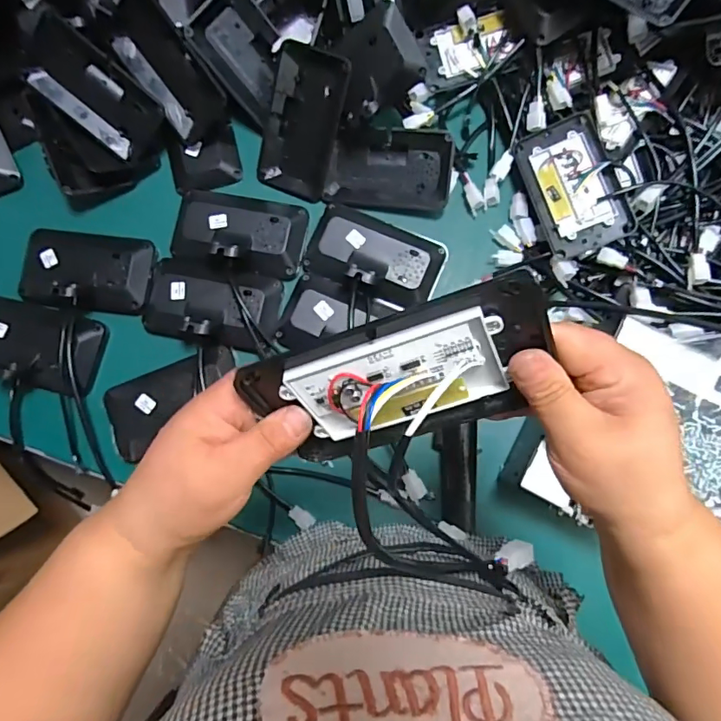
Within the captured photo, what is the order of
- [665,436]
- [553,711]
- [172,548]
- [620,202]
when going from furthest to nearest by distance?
[620,202] → [172,548] → [665,436] → [553,711]

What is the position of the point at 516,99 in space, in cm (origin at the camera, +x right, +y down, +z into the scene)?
(19.2, -32.1, 59.8)

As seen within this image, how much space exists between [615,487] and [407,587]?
0.523ft

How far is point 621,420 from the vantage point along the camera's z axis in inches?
9.13

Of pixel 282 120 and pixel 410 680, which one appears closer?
pixel 410 680

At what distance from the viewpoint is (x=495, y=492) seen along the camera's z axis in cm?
55.5

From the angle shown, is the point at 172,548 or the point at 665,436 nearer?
the point at 665,436

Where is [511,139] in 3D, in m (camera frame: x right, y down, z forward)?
(0.184, -0.270, 0.593)

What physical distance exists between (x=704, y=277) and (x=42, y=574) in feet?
2.028

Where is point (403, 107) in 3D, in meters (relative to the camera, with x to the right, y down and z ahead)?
(0.055, -0.321, 0.619)

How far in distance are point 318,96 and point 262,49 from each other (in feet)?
0.354

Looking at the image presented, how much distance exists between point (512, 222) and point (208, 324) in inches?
14.97

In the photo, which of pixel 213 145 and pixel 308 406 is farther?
pixel 213 145

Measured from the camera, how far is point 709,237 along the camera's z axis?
0.542 meters

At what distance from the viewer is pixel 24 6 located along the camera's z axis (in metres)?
0.592

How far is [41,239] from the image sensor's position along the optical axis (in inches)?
23.55

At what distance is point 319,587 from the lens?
32.6cm

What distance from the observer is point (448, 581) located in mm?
332

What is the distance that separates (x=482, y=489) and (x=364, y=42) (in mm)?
516

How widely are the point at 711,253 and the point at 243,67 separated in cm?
58.9

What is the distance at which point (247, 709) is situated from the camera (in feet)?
0.684

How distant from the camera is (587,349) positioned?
0.242 metres

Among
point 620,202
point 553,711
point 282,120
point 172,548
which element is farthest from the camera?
point 282,120
